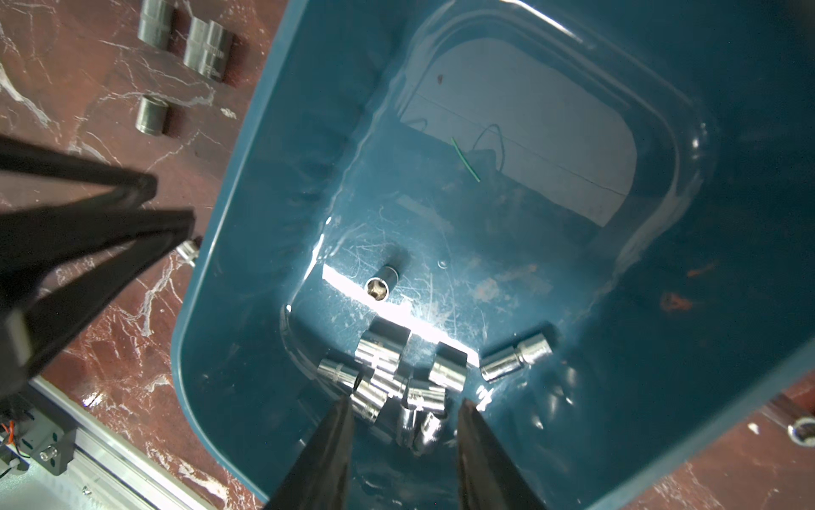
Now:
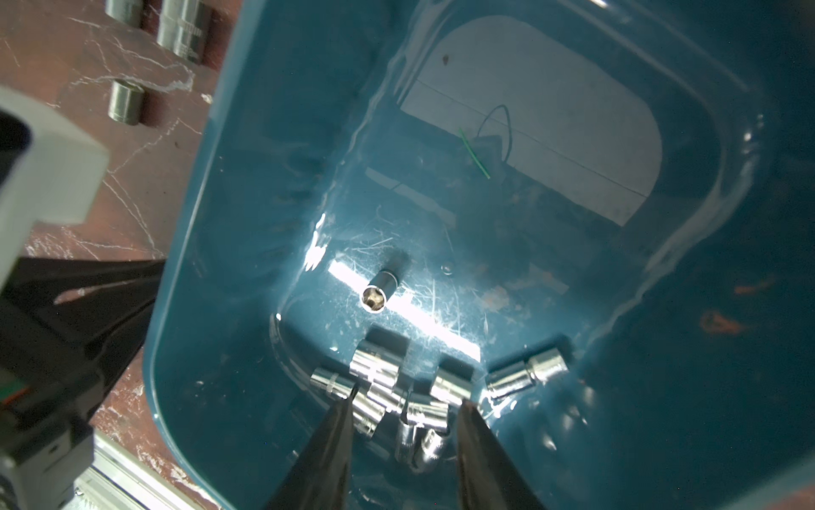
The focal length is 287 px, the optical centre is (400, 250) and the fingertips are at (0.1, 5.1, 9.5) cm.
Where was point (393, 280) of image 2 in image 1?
[394, 275]
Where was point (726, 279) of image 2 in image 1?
[681, 264]
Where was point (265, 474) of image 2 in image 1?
[276, 455]
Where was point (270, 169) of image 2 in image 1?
[286, 176]
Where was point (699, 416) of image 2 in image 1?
[658, 381]
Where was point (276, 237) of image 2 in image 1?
[288, 236]
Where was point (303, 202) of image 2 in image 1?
[313, 204]
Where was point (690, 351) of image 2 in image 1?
[652, 328]
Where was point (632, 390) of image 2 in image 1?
[606, 366]
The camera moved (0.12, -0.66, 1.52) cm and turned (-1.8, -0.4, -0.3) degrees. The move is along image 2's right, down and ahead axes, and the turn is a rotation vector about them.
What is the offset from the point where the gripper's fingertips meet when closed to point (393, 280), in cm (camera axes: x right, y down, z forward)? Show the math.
In image 1: (394, 275)
Lens distortion: small
With the camera's turn undone = (394, 275) rotated by (1.8, 0.4, 0.3) degrees = (396, 266)
Shift in y = 266 − 280 = -14 px
Pixels from centre = 266 − 250 = 16 px
Depth = (focal length × move down − pixels from centre × move ahead) / shift = (287 × (-0.66) − 16 × 1.52) / (-14) = (-189.42 − 24.32) / (-14) = -213.74 / (-14) = 15.3 cm
Right of the camera = (x − centre x) × depth / focal length = (393 − 400) × 15.3 / 287 = -0.4 cm
Down from the camera = (y − centre y) × depth / focal length = (280 − 250) × 15.3 / 287 = 1.6 cm
From the fingertips = (right, down, depth) − fingertips = (-0.4, 1.6, 15.3) − (0.1, 5.1, 9.5) = (-0.5, -3.5, 5.8) cm
If I closed now, would that point be between the fingertips? no
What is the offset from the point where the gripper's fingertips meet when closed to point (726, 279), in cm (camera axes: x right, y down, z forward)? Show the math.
In image 1: (681, 264)
Lens distortion: small
With the camera's turn undone = (681, 264) rotated by (1.8, 0.4, 0.3) degrees = (685, 257)
Shift in x = 685 − 726 = -41 px
Pixels from centre = 685 − 400 = 285 px
Depth = (focal length × move right − pixels from centre × move ahead) / shift = (287 × 0.12 − 285 × 1.52) / (-41) = (34.44 − 433.2) / (-41) = -398.76 / (-41) = 9.7 cm
Right of the camera = (x − centre x) × depth / focal length = (726 − 400) × 9.7 / 287 = 11.0 cm
Down from the camera = (y − centre y) × depth / focal length = (279 − 250) × 9.7 / 287 = 1.0 cm
From the fingertips = (right, down, depth) − fingertips = (11.0, 1.0, 9.7) − (0.1, 5.1, 9.5) = (10.9, -4.1, 0.2) cm
If I closed now, would that point be between the fingertips? no
